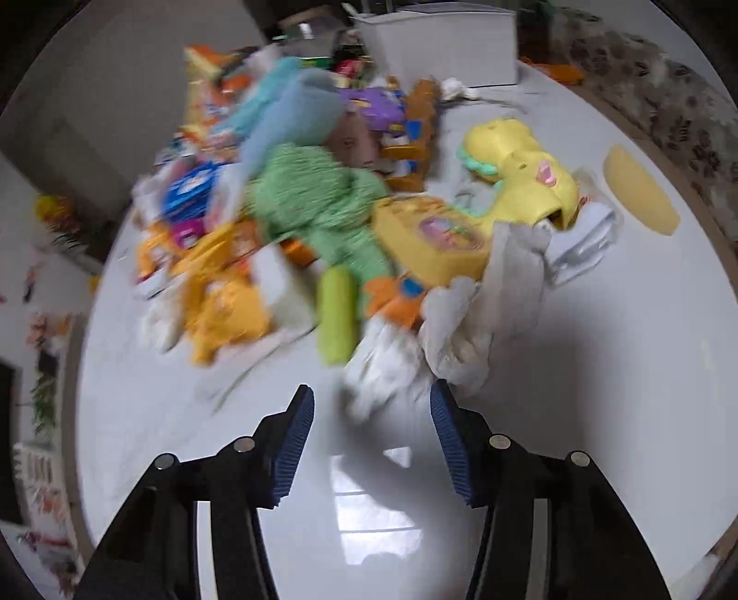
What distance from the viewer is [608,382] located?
0.107 meters

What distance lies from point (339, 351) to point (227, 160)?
0.565ft

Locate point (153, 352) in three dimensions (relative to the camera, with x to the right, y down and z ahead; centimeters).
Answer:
(-20.4, 3.0, 20.6)

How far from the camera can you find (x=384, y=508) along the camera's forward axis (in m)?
0.117

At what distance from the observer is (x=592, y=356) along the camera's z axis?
0.378ft

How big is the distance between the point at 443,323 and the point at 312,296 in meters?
0.083

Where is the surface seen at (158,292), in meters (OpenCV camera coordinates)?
(-0.218, -0.029, 0.230)

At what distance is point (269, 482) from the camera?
0.198 feet

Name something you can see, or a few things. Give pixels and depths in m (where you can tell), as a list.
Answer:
- white table (184, 415): 0.170 m
- white container (438, 41)
- green tube (336, 318): 0.143 m
- green cloth (322, 207): 0.136 m
- yellow toy (516, 184): 0.121 m

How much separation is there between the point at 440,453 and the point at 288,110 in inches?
7.34

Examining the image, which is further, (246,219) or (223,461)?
(246,219)

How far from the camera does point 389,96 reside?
0.720 ft

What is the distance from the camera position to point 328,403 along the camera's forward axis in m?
0.146

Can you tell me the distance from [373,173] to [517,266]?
0.323 feet

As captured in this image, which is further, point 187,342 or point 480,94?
point 480,94

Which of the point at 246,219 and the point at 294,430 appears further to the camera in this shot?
the point at 246,219

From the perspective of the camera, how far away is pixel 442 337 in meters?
0.117

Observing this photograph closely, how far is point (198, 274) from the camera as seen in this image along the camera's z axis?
0.624 ft
